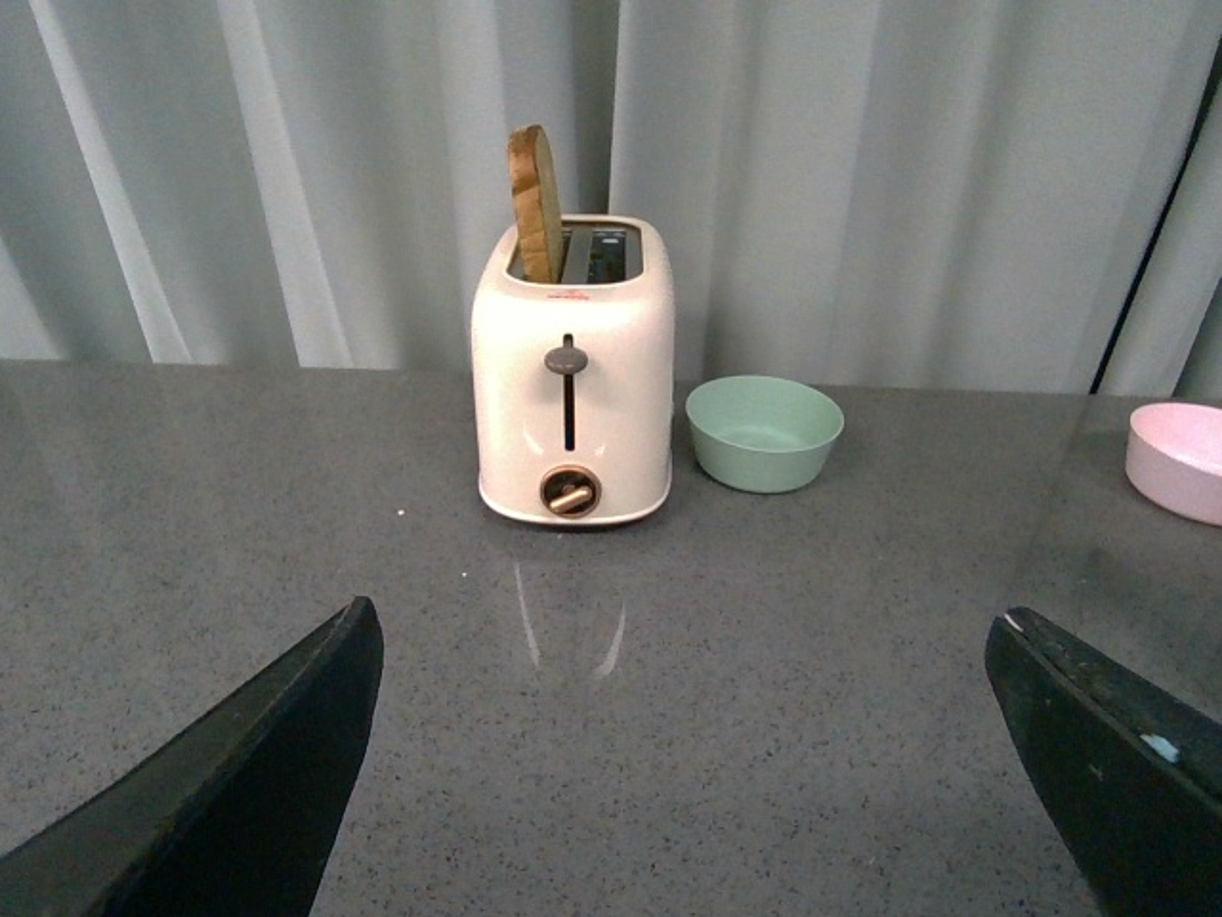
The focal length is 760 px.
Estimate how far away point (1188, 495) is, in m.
0.548
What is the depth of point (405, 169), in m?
0.674
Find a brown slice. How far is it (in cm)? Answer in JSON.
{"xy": [531, 176], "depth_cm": 47.5}
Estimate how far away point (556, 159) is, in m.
0.621
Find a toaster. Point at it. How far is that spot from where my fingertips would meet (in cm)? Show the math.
Where the fingertips would meet: at (677, 629), depth ≈ 10.2 cm
Toaster: at (569, 354), depth ≈ 43.1 cm
Forward = object depth - fingertip depth = 43.1 - 10.2 = 32.9 cm
Right of the fingertips ≈ -3.2 cm
Down from the fingertips ≈ -8.6 cm
Straight-line distance = sqrt(forward^2 + right^2 + down^2) = sqrt(32.9^2 + (-3.2)^2 + (-8.6)^2) = 34.2 cm
